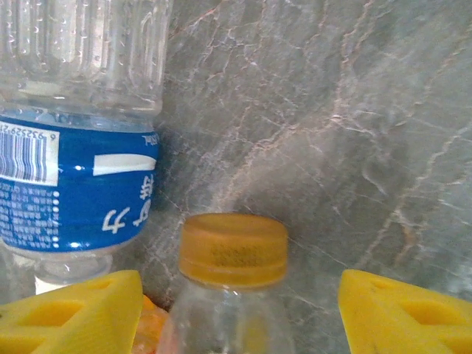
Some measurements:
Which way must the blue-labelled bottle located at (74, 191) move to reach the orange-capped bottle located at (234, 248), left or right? right
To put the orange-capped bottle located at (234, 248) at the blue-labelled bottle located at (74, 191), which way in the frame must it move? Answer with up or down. up
